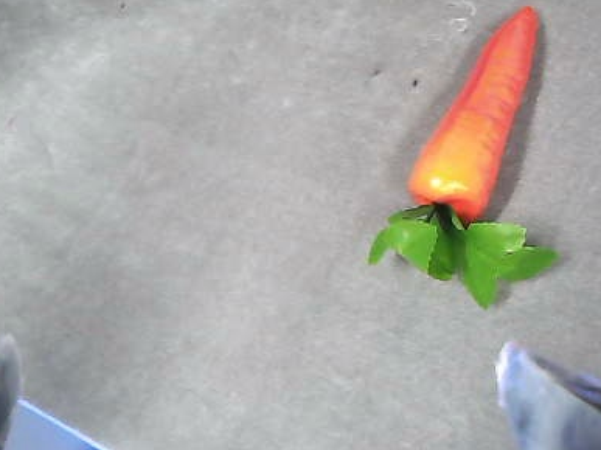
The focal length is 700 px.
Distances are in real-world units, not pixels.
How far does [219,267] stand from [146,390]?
7.5 centimetres

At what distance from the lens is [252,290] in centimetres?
37.1

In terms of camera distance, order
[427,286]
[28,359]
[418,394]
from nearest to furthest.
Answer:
[418,394]
[427,286]
[28,359]

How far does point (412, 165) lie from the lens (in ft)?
1.26

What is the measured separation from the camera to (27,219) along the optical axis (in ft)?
1.38

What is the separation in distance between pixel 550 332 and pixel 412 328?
0.06m

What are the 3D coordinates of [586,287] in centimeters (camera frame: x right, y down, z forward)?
(13.4, 3.0, 33.8)

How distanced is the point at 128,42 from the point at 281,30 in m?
0.11

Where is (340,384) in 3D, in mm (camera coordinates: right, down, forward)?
(20, 78, 341)

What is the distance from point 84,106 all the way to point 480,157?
254 mm

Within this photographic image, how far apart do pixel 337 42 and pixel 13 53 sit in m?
0.23

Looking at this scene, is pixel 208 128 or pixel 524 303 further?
pixel 208 128

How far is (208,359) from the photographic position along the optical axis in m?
0.36

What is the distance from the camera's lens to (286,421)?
339mm

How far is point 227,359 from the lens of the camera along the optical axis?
35.8 centimetres

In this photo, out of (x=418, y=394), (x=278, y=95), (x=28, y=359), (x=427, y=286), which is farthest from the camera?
(x=278, y=95)

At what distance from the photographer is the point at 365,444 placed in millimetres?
327

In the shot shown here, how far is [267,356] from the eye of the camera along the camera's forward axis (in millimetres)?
354

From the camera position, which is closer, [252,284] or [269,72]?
[252,284]

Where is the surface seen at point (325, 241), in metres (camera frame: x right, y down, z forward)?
(0.013, 0.009, 0.375)

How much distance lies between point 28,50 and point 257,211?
22.0 cm

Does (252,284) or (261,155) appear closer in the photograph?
(252,284)

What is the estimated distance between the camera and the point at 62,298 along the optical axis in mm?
392
